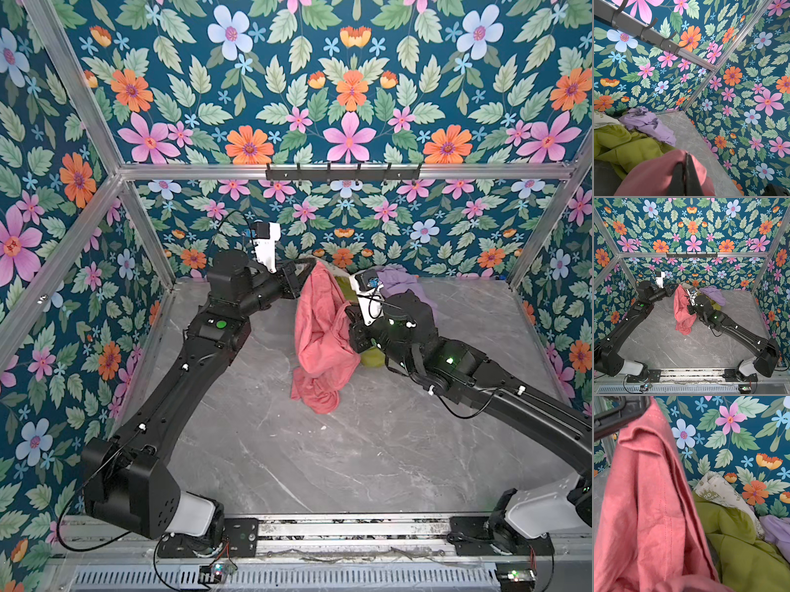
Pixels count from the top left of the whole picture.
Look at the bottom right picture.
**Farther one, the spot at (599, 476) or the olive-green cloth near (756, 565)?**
The spot at (599, 476)

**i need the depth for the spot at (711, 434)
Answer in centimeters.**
51.8 cm

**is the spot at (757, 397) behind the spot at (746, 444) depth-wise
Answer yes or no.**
No

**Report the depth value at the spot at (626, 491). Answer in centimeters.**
11.8 cm

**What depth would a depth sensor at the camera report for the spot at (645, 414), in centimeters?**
11.5 cm

